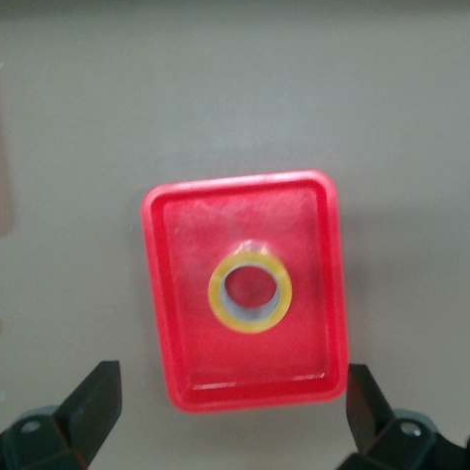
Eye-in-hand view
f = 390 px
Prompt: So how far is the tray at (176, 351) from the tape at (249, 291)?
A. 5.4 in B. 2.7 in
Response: A.

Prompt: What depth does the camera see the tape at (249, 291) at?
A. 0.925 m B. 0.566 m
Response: B.

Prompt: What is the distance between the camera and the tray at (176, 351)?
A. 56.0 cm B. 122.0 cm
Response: A.

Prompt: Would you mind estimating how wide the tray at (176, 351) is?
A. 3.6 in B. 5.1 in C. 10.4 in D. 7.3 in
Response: C.

